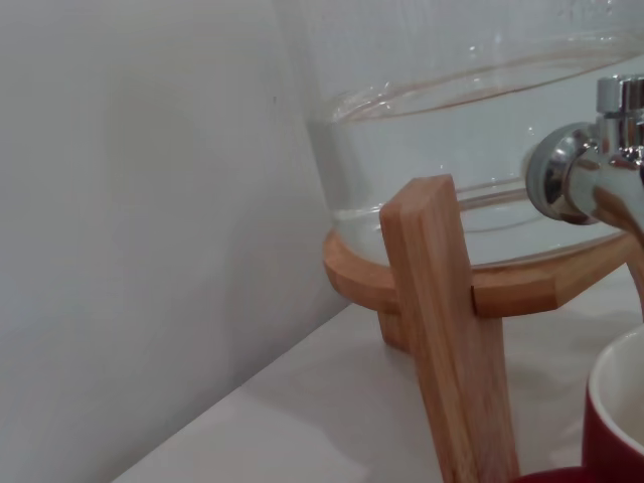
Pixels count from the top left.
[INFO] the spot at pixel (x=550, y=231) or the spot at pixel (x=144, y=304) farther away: the spot at pixel (x=144, y=304)
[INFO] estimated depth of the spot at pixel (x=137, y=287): 34.2 cm
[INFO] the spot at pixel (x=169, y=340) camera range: 36.1 cm
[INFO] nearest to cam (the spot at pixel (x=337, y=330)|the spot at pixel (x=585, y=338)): the spot at pixel (x=585, y=338)
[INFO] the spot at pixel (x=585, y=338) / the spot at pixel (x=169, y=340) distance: 23.8 cm
